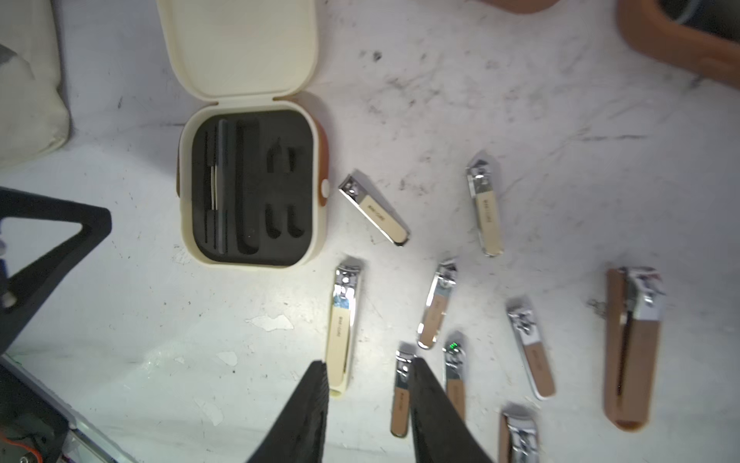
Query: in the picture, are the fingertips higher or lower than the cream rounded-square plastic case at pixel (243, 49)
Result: lower
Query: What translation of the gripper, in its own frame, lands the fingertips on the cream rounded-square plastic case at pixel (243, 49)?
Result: 0.082 m to the left, 0.109 m up, 0.138 m forward
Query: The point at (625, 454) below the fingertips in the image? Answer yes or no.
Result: yes
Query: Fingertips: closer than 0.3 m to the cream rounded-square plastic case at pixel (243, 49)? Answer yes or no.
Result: yes
